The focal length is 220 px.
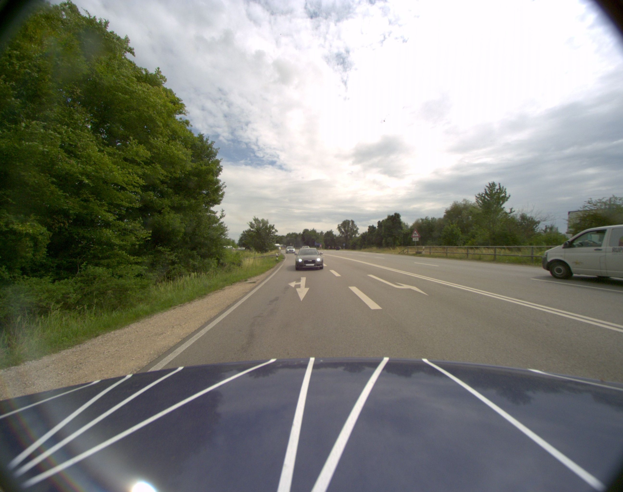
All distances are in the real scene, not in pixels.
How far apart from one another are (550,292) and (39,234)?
14281 mm

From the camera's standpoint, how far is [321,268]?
15.3 meters

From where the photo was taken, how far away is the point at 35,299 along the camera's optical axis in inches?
205

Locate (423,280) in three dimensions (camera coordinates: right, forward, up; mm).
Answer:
(4971, 9811, -1437)

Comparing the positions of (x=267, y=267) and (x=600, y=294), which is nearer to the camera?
(x=600, y=294)

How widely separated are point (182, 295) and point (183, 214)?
520 centimetres

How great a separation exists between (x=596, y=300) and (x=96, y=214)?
14274 millimetres

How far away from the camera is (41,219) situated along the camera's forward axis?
7.03 m

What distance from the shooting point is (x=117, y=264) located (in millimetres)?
7995

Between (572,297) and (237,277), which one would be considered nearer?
(572,297)

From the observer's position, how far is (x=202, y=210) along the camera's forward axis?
1277 cm

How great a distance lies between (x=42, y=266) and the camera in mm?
6431

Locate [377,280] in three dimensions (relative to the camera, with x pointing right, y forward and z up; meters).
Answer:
(2.96, 10.05, -1.48)

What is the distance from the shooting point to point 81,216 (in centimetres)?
659

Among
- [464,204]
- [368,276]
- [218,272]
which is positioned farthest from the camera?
[464,204]

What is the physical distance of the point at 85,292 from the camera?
6815 mm

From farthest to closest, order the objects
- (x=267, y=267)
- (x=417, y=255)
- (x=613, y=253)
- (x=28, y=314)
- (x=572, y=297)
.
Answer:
(x=417, y=255) → (x=267, y=267) → (x=613, y=253) → (x=572, y=297) → (x=28, y=314)

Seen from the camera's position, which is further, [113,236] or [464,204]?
[464,204]

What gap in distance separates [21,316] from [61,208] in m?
2.72

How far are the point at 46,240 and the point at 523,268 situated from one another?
2019cm

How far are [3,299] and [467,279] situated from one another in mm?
14968

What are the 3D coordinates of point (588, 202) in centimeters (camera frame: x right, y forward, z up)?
(2086, 1654, 349)

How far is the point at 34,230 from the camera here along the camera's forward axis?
17.4 ft
